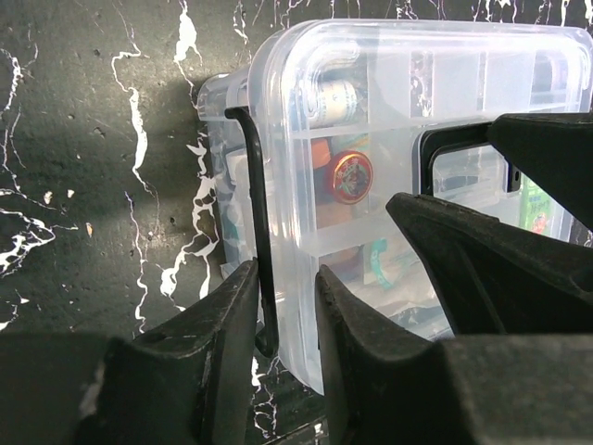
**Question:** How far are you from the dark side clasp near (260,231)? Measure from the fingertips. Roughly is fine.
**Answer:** 2 centimetres, roughly.

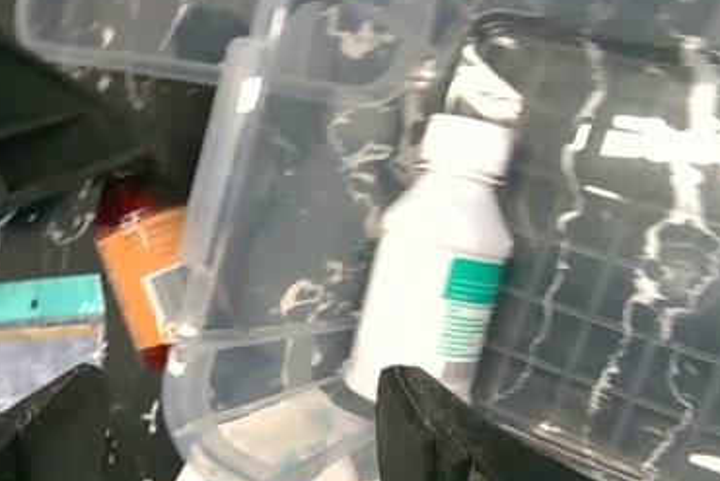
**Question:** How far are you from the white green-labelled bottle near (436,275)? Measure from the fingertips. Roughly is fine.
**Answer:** 12 centimetres, roughly.

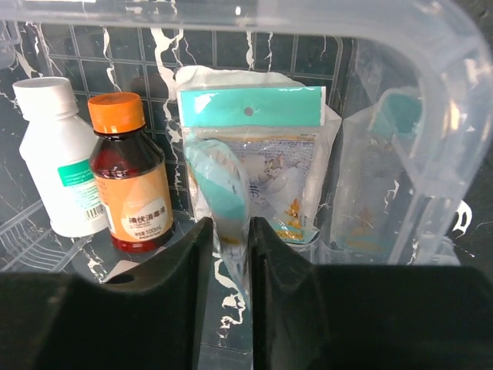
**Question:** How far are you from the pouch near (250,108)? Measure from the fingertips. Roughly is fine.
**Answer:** 6 centimetres, roughly.

